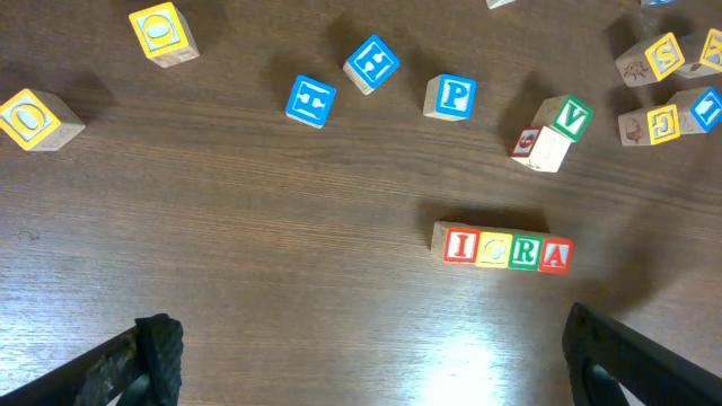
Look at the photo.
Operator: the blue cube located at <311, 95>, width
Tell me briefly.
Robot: Roughly 2.9 cm.
